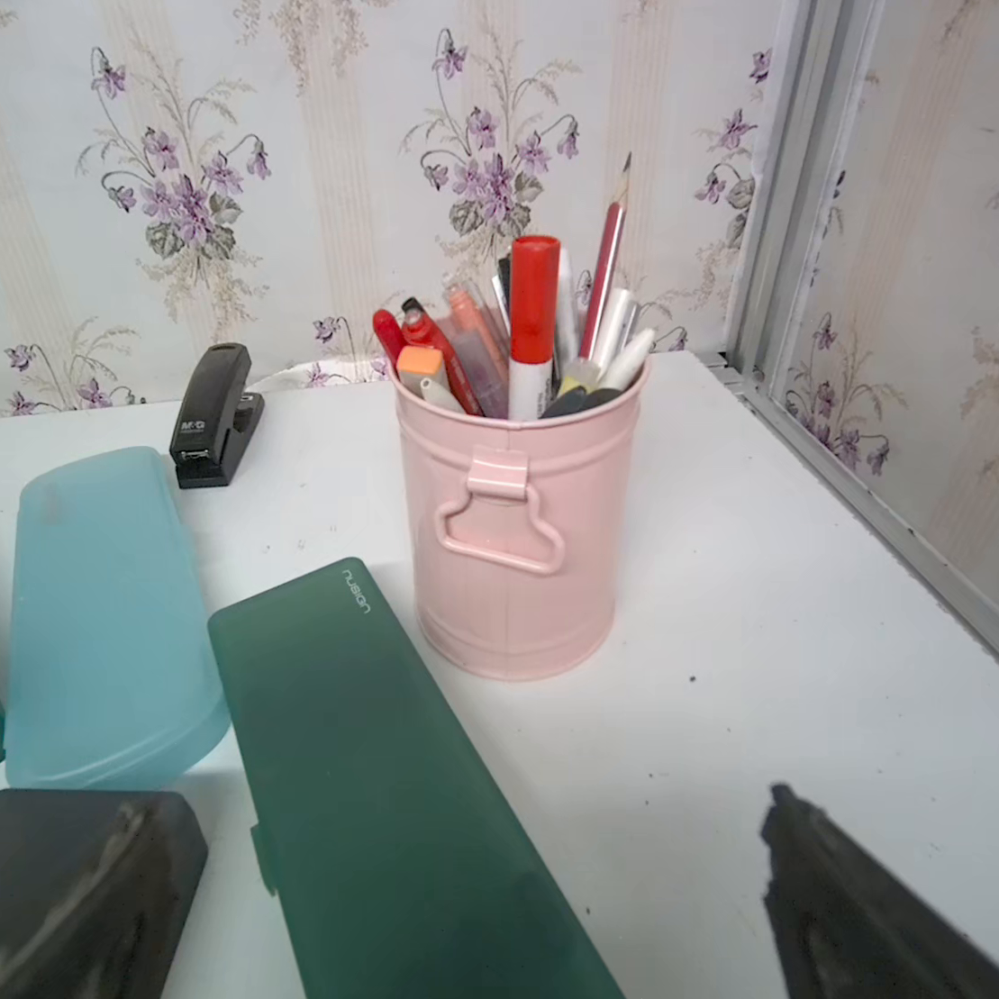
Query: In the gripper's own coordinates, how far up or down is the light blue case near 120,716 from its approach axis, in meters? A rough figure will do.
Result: Shift 0.08 m down.
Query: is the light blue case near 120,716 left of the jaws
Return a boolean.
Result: true
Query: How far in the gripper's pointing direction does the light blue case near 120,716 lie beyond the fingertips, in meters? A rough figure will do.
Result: The light blue case near 120,716: 0.10 m.
